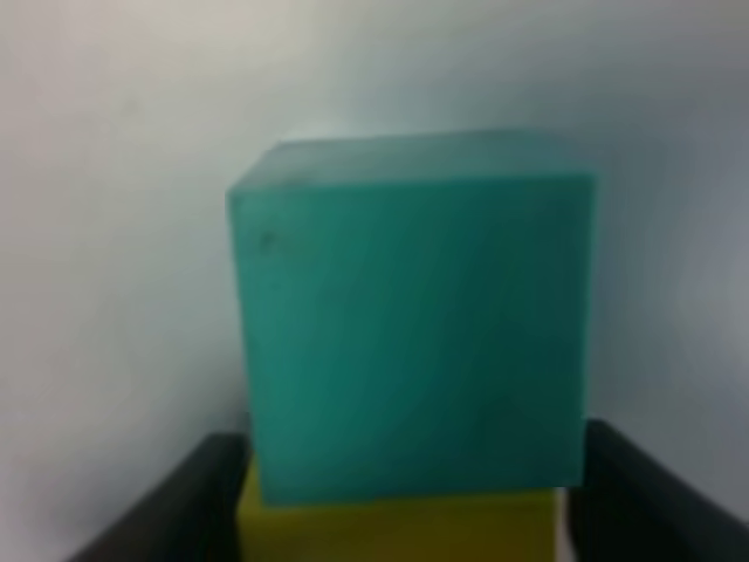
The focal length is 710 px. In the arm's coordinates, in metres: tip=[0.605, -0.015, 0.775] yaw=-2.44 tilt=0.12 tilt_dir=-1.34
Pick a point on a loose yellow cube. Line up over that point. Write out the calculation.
Loose yellow cube: pixel (397, 534)
Going straight down, the gripper lands at: (391, 459)
Offset right in the picture ≈ -0.002 m
Offset up in the picture ≈ 0.001 m
Picture right, in the arm's axes = (cos(yaw), sin(yaw)) = (cos(-2.44), sin(-2.44)) = (-0.764, -0.645)
Picture up, in the arm's axes = (-sin(yaw), cos(yaw)) = (0.645, -0.764)
Move = offset right · picture right + offset up · picture up = -0.002 · (-0.764, -0.645) + 0.001 · (0.645, -0.764) = (0.002, 0.001) m
Target = tip + move = (0.605, -0.015) + (0.002, 0.001) = (0.607, -0.014) m
Length of the move = √(0.002² + 0.001²) = 0.002 m
Already lined up (within 0.02 m)? 0.002 < 0.02, so yes
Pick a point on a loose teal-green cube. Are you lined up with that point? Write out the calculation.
Loose teal-green cube: pixel (410, 338)
Going straight down, the gripper lands at: (391, 459)
Offset right in the picture ≈ 0.000 m
Offset up in the picture ≈ 0.030 m
Picture right, in the arm's axes = (cos(yaw), sin(yaw)) = (cos(-2.44), sin(-2.44)) = (-0.764, -0.645)
Picture up, in the arm's axes = (-sin(yaw), cos(yaw)) = (0.645, -0.764)
Move = offset right · picture right + offset up · picture up = 0.000 · (-0.764, -0.645) + 0.030 · (0.645, -0.764) = (0.019, -0.023) m
Target = tip + move = (0.605, -0.015) + (0.019, -0.023) = (0.624, -0.038) m
Length of the move = √(0.019² + (-0.023)²) = 0.030 m
Lined up (within 0.02 m)? 0.030 ≥ 0.02, so no
